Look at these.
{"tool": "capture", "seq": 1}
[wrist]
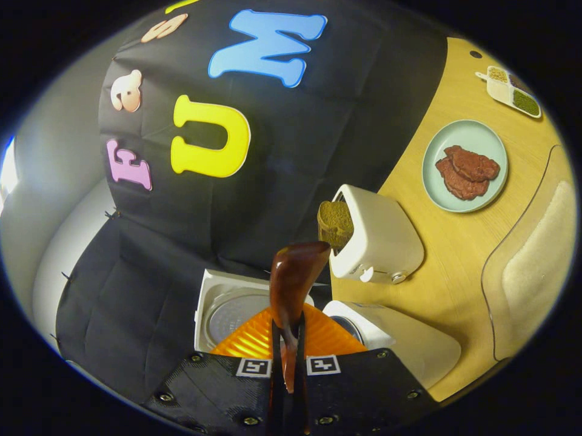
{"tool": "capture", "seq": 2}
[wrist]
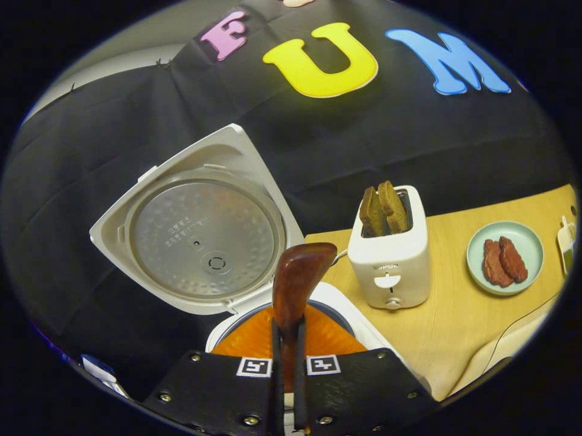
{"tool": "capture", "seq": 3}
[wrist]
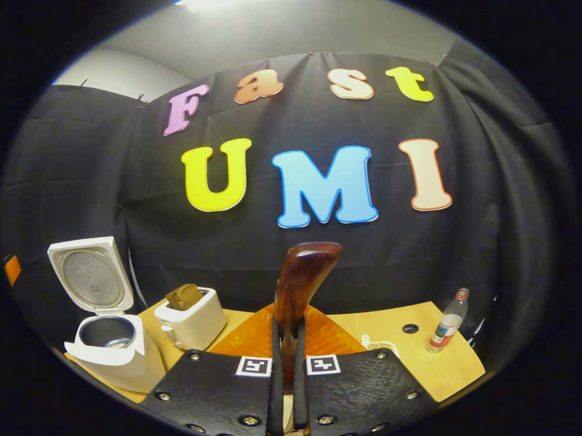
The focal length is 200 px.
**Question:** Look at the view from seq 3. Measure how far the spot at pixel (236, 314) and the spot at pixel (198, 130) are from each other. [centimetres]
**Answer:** Approximately 88.6cm

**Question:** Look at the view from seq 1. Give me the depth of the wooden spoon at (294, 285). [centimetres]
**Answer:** Approximately 9.0cm

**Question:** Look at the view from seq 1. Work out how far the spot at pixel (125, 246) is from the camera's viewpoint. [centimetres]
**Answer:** Approximately 88.2cm

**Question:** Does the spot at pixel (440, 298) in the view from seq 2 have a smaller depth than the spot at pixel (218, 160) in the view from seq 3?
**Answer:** Yes

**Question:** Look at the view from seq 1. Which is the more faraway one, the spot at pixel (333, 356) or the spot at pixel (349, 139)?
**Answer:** The spot at pixel (349, 139)

